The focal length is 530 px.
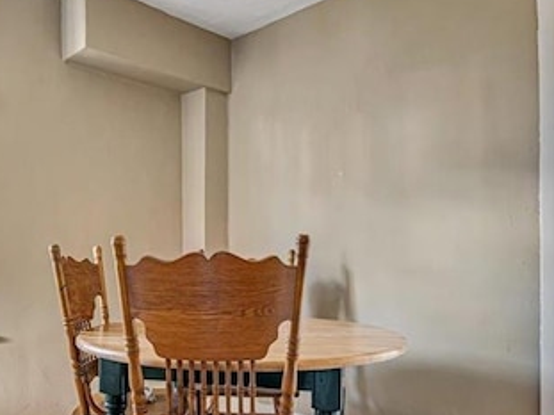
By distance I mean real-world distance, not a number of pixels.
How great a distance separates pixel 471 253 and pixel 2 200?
232cm

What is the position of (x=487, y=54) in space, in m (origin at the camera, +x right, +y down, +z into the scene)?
(0.91, -0.66, 2.62)

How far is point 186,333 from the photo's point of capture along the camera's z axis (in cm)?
131

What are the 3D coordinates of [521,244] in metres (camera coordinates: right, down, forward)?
(1.02, 0.18, 2.44)

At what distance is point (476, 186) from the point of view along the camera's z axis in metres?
2.60

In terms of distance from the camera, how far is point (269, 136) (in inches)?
136

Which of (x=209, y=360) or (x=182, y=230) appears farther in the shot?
(x=182, y=230)

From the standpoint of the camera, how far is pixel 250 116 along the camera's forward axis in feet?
11.7

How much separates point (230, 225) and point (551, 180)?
1902 millimetres

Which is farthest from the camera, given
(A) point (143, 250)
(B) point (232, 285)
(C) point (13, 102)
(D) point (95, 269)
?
(A) point (143, 250)

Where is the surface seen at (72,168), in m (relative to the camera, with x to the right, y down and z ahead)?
(-1.18, -0.22, 2.95)

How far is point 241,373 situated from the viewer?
53.3 inches

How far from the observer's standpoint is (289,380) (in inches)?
53.0

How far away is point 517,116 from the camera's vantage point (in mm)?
2502

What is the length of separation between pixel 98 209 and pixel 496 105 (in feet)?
6.94

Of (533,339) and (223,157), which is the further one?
(223,157)

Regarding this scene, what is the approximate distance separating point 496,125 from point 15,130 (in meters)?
2.34

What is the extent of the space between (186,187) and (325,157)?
99 centimetres

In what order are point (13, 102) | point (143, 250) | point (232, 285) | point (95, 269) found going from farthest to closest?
point (143, 250), point (13, 102), point (95, 269), point (232, 285)

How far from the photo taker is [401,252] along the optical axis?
9.23ft

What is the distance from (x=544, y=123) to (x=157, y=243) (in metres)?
2.17

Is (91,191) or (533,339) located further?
(91,191)

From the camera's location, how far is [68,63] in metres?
3.00
